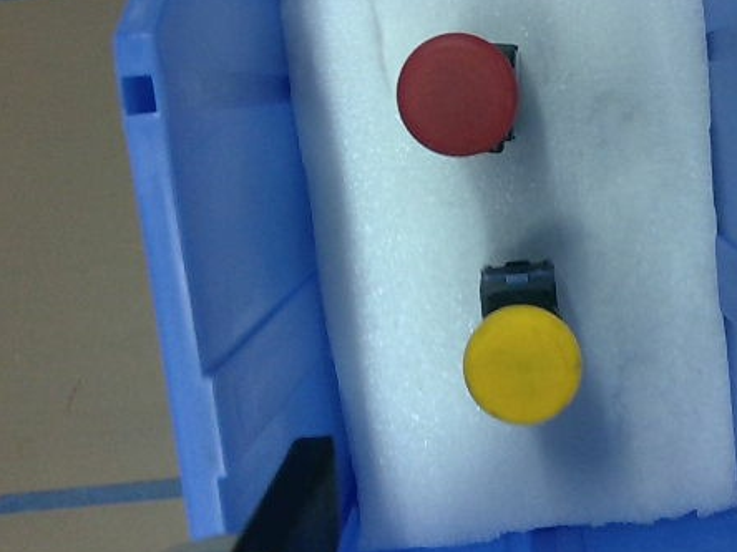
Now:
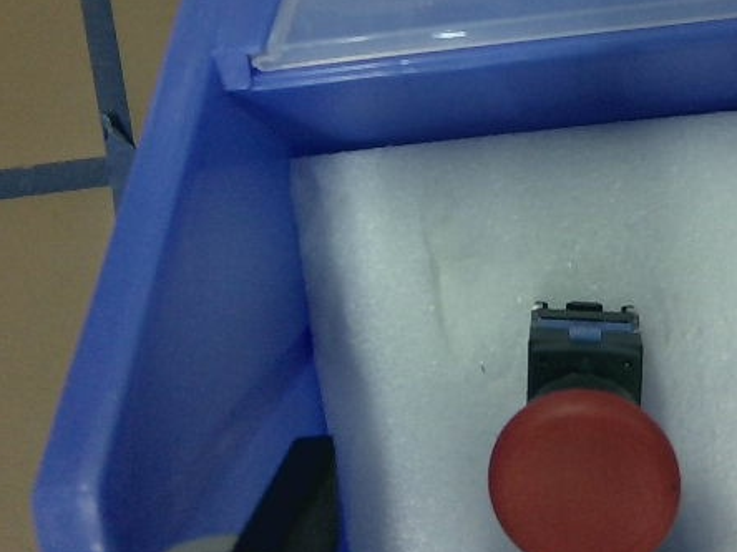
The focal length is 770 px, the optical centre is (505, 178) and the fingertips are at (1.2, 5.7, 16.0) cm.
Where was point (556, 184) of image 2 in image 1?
out of view
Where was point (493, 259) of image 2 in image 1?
[420, 19]
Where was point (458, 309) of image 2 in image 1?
[396, 56]
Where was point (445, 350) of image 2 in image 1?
[386, 88]
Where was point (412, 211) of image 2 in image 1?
out of view
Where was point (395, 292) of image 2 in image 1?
[350, 44]
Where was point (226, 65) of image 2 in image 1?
out of view
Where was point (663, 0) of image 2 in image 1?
out of view
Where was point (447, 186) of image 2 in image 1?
out of view
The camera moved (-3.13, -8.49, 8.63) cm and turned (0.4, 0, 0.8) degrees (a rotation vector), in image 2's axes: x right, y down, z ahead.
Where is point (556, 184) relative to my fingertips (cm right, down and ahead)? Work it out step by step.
Match in image 1: out of view, so can't triangulate
Depth by eye ≈ 22.4 cm
Right of the camera = (x - centre x) * depth / focal length = (556 - 505) * 22.4 / 770 = 1.5 cm
Down from the camera = (y - centre y) * depth / focal length = (184 - 178) * 22.4 / 770 = 0.2 cm
Offset = (right, down, depth) - fingertips = (1.5, 0.2, 22.4) - (1.2, 5.7, 16.0) = (0.3, -5.5, 6.4) cm
Would the fingertips close on that exact spot? no
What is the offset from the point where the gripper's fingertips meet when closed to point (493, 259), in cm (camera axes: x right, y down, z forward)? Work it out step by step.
Match in image 1: (420, 19)
Lens distortion: small
Corrected for the turn = (420, 19) rotated by (-0.4, 0, -0.8) degrees = (418, 26)
Parallax in y = 26 - 259 = -233 px
Pixels from centre = 26 - 178 = -152 px
Depth = (focal length * move down - pixels from centre * move ahead) / parallax = (770 * (-8.49) - (-152) * 8.63) / (-233) = (-6537.3 - (-1311.76)) / (-233) = -5225.54 / (-233) = 22.4 cm
Right of the camera = (x - centre x) * depth / focal length = (493 - 505) * 22.4 / 770 = -0.3 cm
Down from the camera = (y - centre y) * depth / focal length = (259 - 178) * 22.4 / 770 = 2.4 cm
Offset = (right, down, depth) - fingertips = (-0.3, 2.4, 22.4) - (1.2, 5.7, 16.0) = (-1.5, -3.3, 6.4) cm
Would the fingertips close on that exact spot? no
